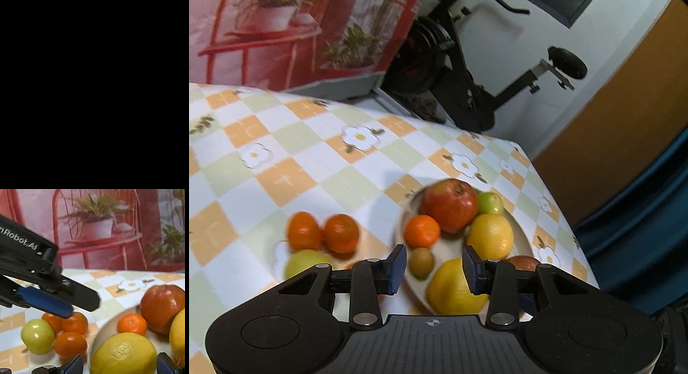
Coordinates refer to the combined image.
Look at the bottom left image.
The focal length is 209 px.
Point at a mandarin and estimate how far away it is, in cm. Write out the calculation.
Pixel: (132, 324)
Edges: (118, 321), (147, 326)
Span in pixels = √((147 - 118)² + (326 - 321)²) = 29 px
Physical span ≈ 3.6 cm
Depth = focal length × physical span / span in pixels = 209 × 3.6 / 29 = 25.9 cm
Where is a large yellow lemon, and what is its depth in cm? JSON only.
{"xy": [124, 362], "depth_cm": 17.1}
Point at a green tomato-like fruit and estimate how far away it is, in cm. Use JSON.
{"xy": [38, 336], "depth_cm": 24.6}
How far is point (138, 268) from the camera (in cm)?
108.3
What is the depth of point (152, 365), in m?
0.18
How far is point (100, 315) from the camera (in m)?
0.34
